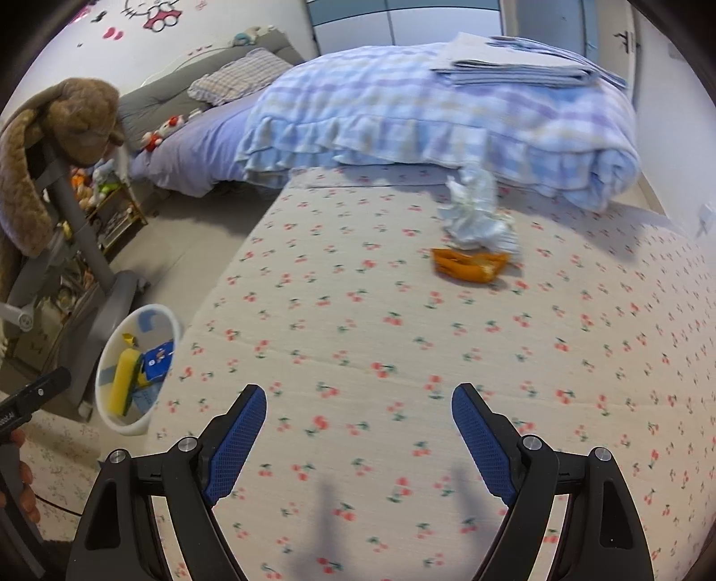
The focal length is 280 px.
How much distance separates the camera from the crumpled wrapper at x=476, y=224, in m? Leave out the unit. 0.230
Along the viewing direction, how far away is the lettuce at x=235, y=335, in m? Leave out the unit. Not in this picture
